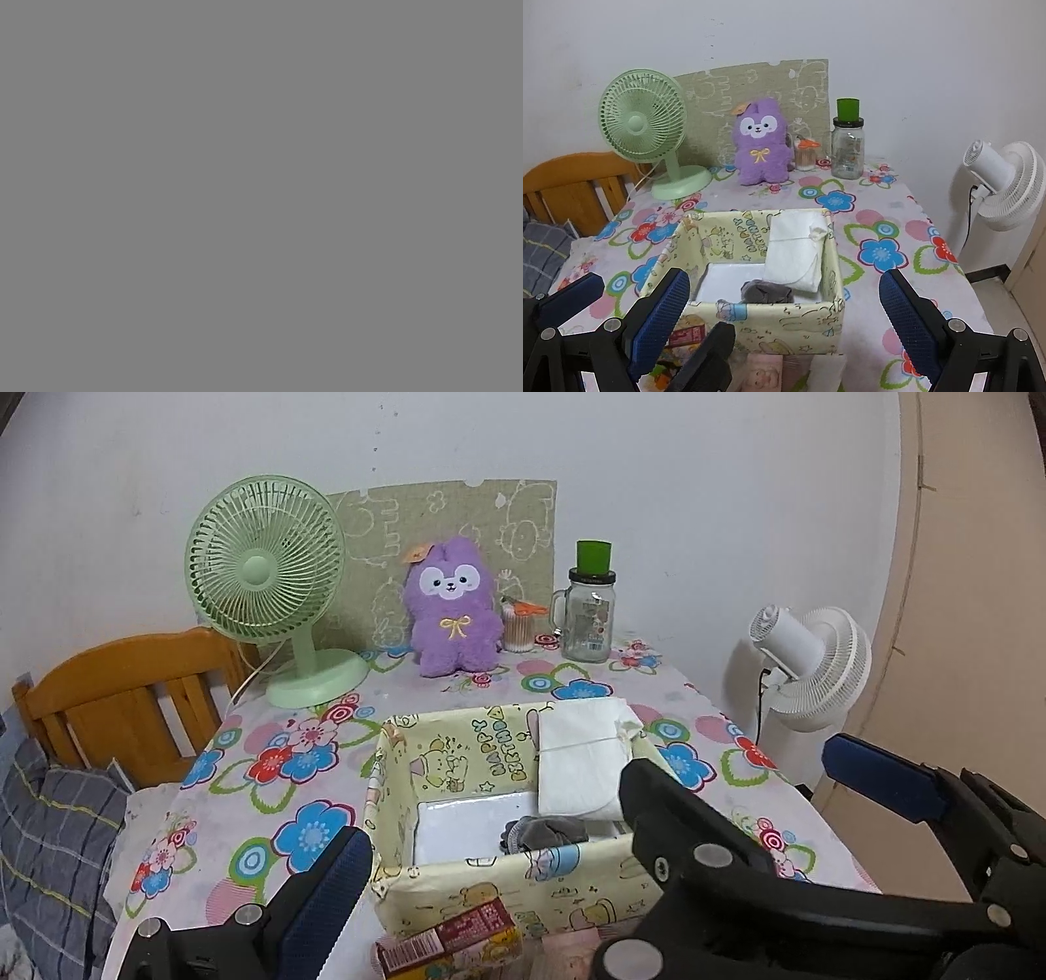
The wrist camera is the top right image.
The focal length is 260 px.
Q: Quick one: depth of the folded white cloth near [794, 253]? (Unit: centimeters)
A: The folded white cloth near [794, 253] sits about 28.1 cm away.
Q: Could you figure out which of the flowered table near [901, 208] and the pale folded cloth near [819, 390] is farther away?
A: The flowered table, it's more distant.
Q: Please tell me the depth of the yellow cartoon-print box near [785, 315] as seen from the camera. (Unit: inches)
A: That's 8.0 in.
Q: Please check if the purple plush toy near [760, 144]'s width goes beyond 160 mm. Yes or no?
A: no
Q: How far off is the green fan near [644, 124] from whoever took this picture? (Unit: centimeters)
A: 46.0 cm, roughly.
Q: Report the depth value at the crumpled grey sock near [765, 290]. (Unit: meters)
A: That's 0.272 m.
